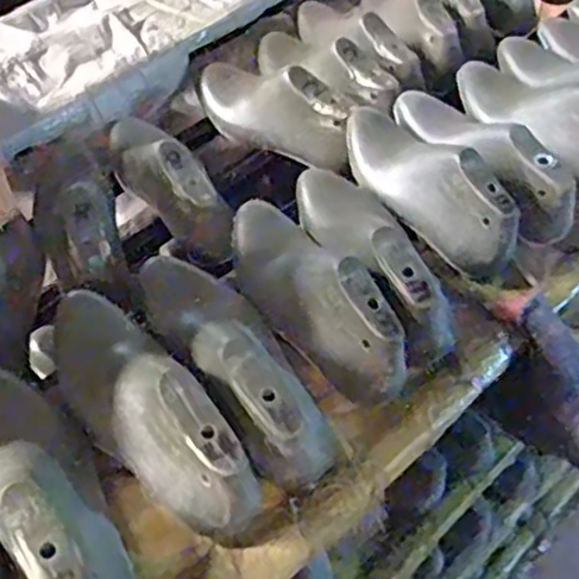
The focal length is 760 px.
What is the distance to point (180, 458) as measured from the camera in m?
0.488

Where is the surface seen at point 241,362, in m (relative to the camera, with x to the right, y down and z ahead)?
(-0.031, 0.047, 0.507)

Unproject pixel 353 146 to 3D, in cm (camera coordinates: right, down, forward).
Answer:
(6.4, -14.2, 75.0)

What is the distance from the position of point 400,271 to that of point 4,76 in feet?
1.859

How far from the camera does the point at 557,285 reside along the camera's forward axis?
657mm

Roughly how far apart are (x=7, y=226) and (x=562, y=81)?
571mm

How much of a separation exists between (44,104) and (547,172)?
0.550 metres

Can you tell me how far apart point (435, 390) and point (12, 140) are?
53.1cm

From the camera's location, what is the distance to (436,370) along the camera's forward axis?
1.861 feet

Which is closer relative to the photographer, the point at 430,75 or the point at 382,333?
the point at 382,333

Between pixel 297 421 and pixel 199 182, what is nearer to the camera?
pixel 297 421

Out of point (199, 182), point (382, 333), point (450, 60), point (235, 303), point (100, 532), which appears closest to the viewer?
point (100, 532)

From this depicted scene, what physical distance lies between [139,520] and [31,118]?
496 mm

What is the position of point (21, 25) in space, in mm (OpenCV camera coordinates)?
(-340, -336, 966)

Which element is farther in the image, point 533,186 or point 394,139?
point 394,139

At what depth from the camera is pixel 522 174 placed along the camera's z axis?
2.154ft

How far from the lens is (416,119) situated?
772mm

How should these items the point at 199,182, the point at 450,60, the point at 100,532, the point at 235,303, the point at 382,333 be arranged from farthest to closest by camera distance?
1. the point at 450,60
2. the point at 199,182
3. the point at 235,303
4. the point at 382,333
5. the point at 100,532

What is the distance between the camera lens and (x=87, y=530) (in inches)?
18.24

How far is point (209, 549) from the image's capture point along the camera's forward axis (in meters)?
0.509

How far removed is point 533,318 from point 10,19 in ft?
2.473

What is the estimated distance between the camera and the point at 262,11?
39.51 inches

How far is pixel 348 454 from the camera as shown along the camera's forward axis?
54.0 centimetres
